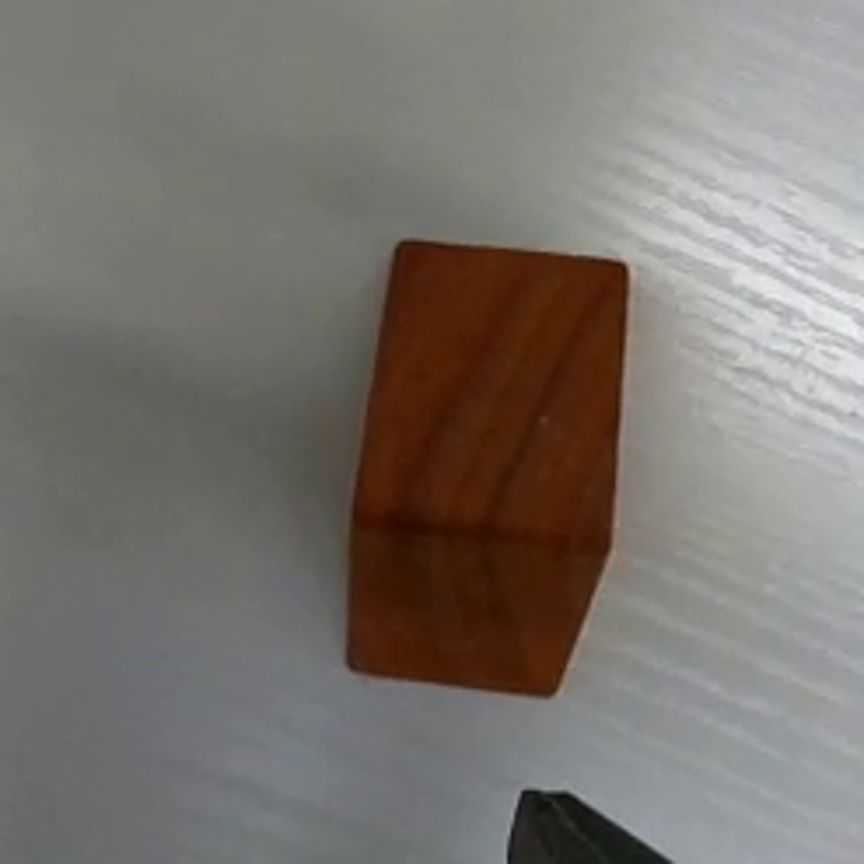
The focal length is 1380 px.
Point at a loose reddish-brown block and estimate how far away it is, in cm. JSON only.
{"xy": [491, 466], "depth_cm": 15.7}
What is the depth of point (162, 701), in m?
0.199
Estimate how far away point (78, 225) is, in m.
0.180
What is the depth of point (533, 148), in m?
0.169
